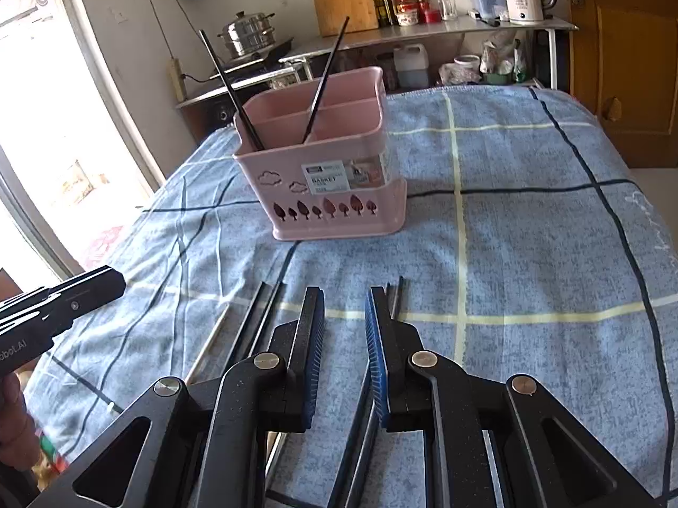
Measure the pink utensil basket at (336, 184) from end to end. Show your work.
Physical size ≈ 17.2 cm
Opposite edges: (301, 83), (335, 238)
Size in the image = √((335 − 301)² + (238 − 83)²) = 159 px
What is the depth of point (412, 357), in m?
0.080
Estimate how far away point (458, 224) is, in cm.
29.7
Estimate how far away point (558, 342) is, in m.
0.179
